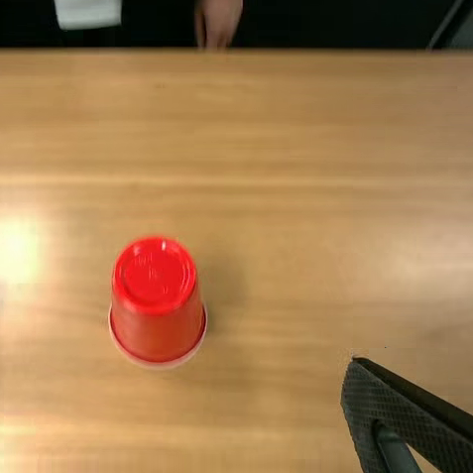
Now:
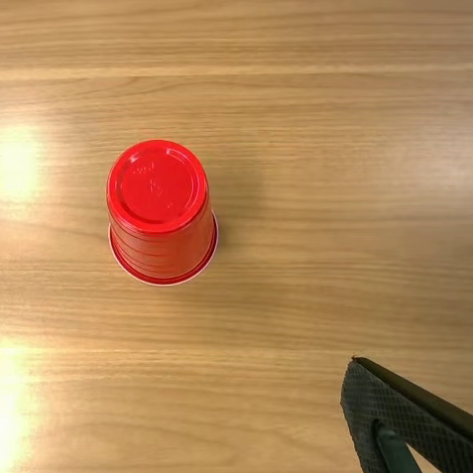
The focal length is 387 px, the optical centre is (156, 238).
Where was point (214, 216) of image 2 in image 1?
[203, 303]
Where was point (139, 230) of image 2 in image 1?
[137, 311]
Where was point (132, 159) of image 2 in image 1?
[134, 250]
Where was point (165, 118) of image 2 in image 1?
[159, 218]
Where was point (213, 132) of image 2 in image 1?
[201, 231]
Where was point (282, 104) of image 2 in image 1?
[258, 209]
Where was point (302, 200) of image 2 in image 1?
[280, 290]
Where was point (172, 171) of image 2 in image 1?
[167, 262]
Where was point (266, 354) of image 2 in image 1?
[253, 434]
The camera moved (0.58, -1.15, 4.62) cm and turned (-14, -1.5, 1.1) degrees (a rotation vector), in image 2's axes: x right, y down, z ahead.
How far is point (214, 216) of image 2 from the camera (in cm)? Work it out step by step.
In image 1: (203, 303)
Lens distortion: small
With the camera's turn undone = (203, 303) rotated by (14, 1.5, -1.1) degrees = (213, 207)
Parallax in y = 207 - 216 = -9 px, too small to triangulate
Depth by eye ~ 34.6 cm
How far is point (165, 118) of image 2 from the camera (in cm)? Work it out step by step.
In image 1: (159, 218)
Lens distortion: small
With the camera's turn undone = (159, 218) rotated by (14, 1.5, -1.1) degrees = (168, 120)
Parallax in x = 168 - 165 = 3 px, too small to triangulate
Depth by eye ~ 37.3 cm
